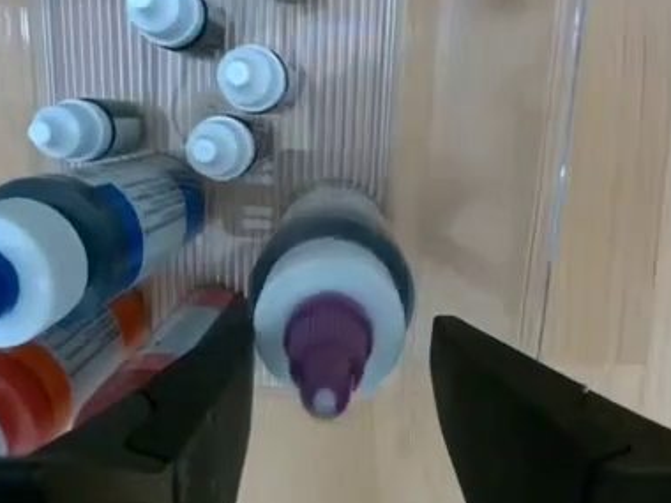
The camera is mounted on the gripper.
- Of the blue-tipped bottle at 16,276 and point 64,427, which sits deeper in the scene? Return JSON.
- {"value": "point 64,427"}
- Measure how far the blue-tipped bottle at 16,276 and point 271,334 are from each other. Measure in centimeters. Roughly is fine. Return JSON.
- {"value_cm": 5}
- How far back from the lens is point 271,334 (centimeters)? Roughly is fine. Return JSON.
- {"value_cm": 10}
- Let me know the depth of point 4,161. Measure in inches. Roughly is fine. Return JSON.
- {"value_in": 8}
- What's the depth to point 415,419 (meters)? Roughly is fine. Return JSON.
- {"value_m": 0.21}
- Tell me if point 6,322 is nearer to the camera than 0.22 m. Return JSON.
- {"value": true}
